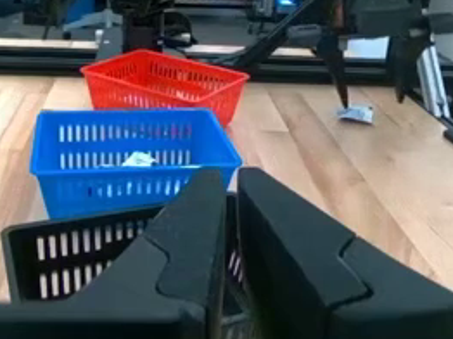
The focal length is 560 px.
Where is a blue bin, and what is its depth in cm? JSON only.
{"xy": [83, 139], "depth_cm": 48.5}
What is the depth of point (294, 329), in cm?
7.3
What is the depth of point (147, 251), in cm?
7.1
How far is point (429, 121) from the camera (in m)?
0.677
